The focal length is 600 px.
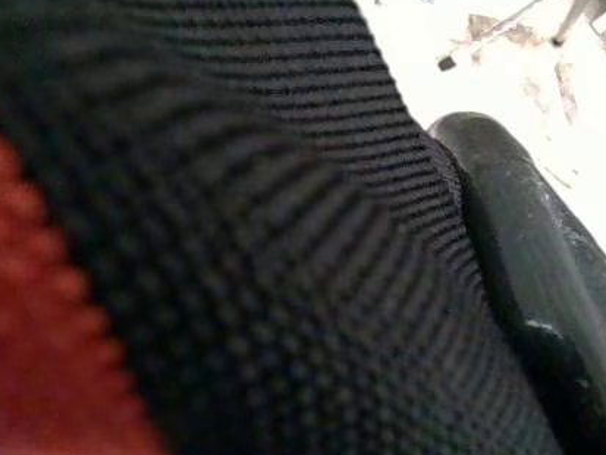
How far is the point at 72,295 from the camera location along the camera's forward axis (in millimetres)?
52

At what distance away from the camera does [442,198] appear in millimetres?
68

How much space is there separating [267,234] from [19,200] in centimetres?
2.2

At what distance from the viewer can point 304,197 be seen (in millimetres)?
63

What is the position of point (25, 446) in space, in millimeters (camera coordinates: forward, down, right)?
(60, 21, -26)

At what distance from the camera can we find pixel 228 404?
0.189 feet

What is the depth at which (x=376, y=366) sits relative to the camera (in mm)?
64

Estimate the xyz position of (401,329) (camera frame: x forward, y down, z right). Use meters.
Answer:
(0.068, 0.011, 0.011)

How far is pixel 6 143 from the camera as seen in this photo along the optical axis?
49 millimetres

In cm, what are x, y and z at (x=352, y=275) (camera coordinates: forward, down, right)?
(6.5, 0.5, 0.6)

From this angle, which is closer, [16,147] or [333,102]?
[16,147]

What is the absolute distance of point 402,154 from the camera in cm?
7.0

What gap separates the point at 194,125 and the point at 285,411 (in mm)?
29

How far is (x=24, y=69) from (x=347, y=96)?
0.035 metres

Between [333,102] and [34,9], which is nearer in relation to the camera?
[34,9]

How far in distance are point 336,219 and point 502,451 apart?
0.034 meters

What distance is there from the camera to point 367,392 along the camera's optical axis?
6.3 cm

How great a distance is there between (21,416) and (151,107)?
0.030 m

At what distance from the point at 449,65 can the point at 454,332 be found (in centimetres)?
126.7

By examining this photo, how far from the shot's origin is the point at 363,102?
70mm
